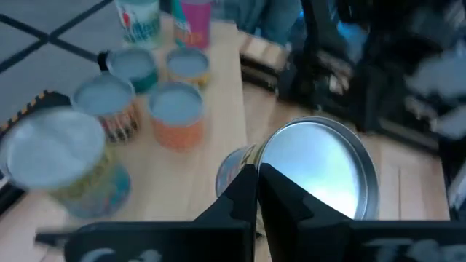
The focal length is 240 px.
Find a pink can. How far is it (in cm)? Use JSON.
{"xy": [191, 30], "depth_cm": 37.4}
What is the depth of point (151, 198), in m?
0.257
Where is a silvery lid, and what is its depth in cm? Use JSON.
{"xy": [52, 145], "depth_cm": 17.1}
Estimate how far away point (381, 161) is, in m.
0.507
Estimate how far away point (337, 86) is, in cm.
58.8
